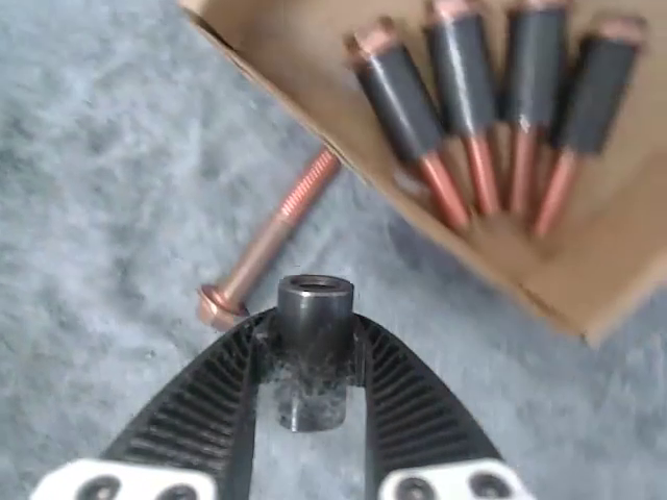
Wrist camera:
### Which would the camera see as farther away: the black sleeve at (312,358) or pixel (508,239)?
pixel (508,239)

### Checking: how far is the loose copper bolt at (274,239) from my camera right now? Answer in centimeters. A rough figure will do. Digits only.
17

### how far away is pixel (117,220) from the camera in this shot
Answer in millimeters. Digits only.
170

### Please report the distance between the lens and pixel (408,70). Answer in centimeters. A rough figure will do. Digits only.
15

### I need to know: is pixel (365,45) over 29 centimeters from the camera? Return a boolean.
False

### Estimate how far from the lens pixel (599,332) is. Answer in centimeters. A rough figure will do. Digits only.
14

